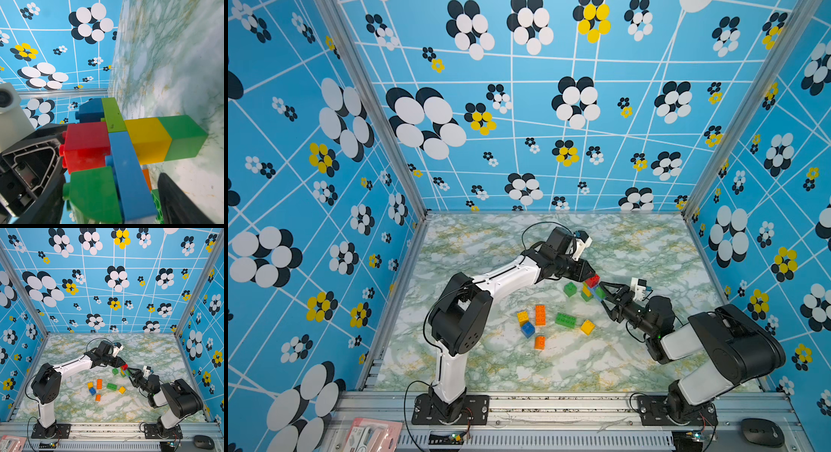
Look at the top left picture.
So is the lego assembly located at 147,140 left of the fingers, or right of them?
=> right
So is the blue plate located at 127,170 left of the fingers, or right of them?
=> right
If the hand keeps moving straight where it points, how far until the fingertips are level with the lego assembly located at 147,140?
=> 2.6 cm
